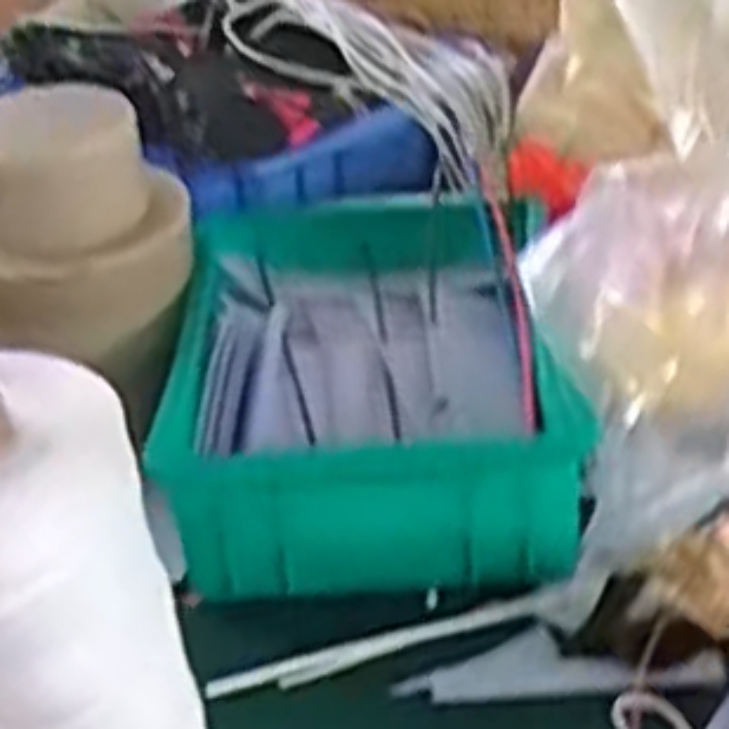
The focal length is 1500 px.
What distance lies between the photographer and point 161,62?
854 mm

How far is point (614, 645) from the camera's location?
56.7 cm

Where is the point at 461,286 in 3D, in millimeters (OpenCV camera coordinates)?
(48, -38, 741)

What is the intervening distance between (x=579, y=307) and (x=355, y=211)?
244 millimetres

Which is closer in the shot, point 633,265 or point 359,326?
point 633,265

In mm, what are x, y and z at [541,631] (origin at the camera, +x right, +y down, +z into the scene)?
(71, 106, 591)

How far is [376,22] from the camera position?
37.66 inches

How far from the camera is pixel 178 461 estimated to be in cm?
61.7

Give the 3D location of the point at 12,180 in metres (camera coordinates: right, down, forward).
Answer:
(-0.156, -0.081, 0.674)

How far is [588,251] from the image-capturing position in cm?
64.0

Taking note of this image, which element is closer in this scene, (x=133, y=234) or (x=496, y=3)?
(x=133, y=234)

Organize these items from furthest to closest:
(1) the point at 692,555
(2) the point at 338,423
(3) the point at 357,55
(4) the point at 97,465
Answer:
(3) the point at 357,55
(2) the point at 338,423
(1) the point at 692,555
(4) the point at 97,465

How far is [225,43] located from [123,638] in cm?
48.7

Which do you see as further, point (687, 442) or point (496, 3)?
point (496, 3)

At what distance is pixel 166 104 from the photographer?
0.793m

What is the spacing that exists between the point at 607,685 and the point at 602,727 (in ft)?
0.054

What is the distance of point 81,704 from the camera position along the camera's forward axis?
45.5 centimetres

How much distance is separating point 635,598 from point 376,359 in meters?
0.185

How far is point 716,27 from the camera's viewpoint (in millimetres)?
779

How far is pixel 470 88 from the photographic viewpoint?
0.884 m

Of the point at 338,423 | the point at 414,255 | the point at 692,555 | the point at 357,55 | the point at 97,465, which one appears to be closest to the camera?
the point at 97,465

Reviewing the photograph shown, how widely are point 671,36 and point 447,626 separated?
0.370 m

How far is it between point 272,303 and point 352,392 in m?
0.073
